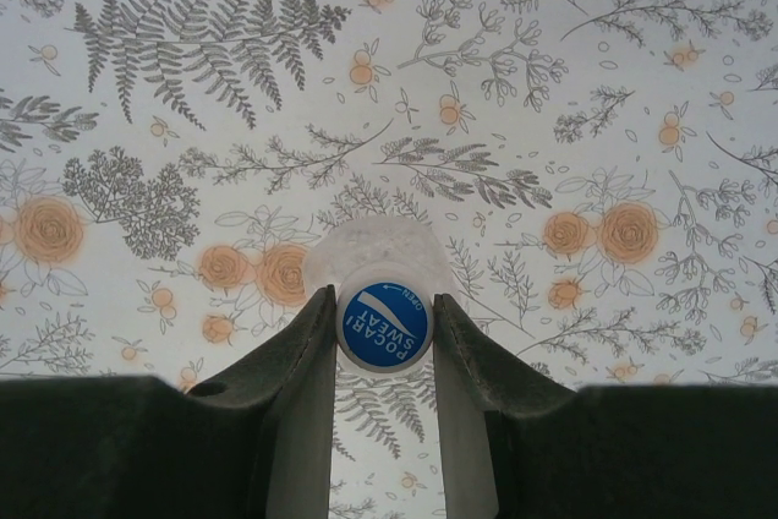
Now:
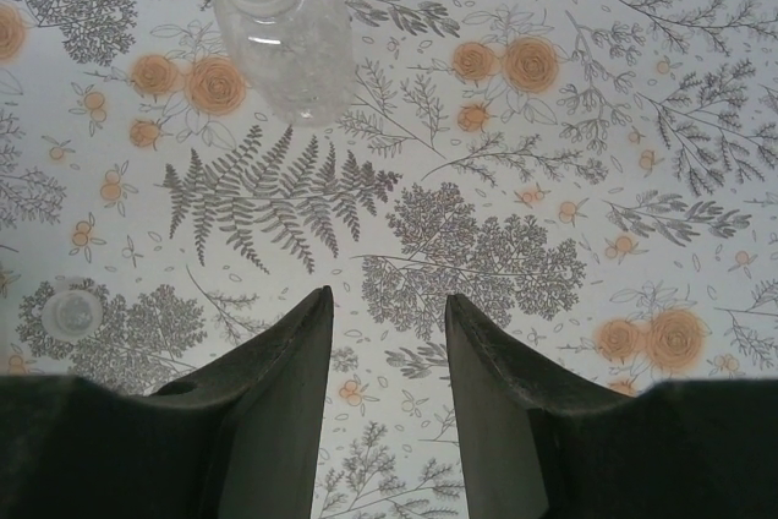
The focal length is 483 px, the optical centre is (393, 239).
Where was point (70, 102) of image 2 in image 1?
[137, 300]
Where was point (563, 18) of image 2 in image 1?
[665, 179]
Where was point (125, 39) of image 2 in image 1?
[188, 231]
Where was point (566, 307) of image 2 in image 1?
hidden
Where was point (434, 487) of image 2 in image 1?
out of view
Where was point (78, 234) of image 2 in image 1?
hidden
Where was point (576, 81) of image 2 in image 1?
[677, 247]
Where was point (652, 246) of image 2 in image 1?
hidden
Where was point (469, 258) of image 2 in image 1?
hidden
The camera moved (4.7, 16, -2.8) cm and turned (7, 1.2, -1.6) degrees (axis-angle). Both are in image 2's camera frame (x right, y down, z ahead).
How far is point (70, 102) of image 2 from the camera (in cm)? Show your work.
In image 1: (137, 300)
Lens distortion: small
Without the rotation = (137, 300) rotated by (-7, -1.2, 1.6) degrees = (115, 355)
Shift in y = 355 − 102 = 253 px
Pixels from centre = 355 − 239 = 116 px
Depth = (focal length × move down − pixels from centre × move ahead) / shift = (483 × 16 − 116 × (-2.8)) / 253 = (7728 − (-324.8)) / 253 = 8052.8 / 253 = 31.8 cm
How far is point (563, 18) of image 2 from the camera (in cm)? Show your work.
In image 1: (665, 179)
Lens distortion: small
Without the rotation = (665, 179) rotated by (-7, -1.2, 1.6) degrees = (651, 246)
Shift in y = 246 − 18 = 228 px
Pixels from centre = 246 − 239 = 7 px
Depth = (focal length × move down − pixels from centre × move ahead) / shift = (483 × 16 − 7 × (-2.8)) / 228 = (7728 − (-19.6)) / 228 = 7747.6 / 228 = 34.0 cm
